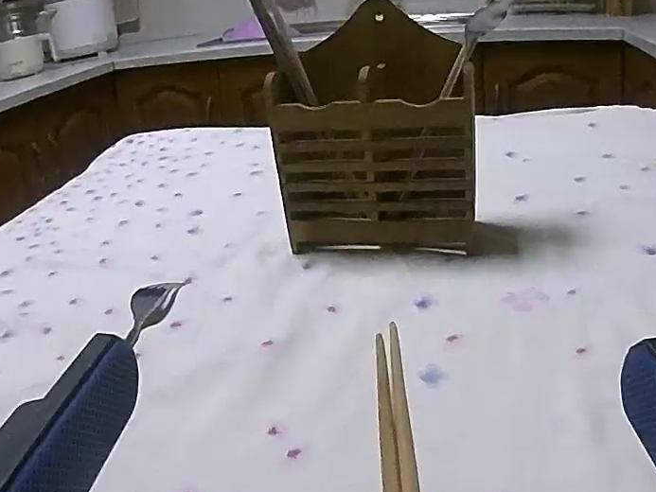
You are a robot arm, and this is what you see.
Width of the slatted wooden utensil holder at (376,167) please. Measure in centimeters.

14.4 cm.

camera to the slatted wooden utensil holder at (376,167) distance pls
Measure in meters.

0.413 m.

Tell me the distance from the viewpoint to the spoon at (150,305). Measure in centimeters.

36.9 cm.

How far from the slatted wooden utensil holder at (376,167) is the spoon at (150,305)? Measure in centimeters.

18.4 cm.

